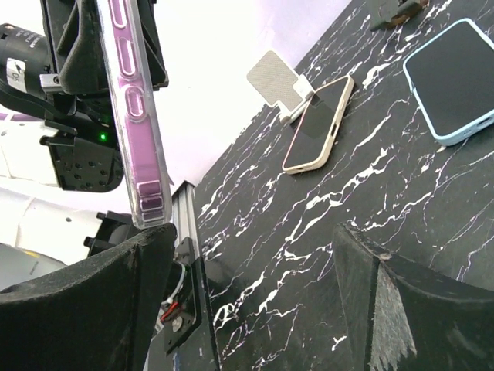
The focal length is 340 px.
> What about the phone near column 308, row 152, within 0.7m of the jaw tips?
yes
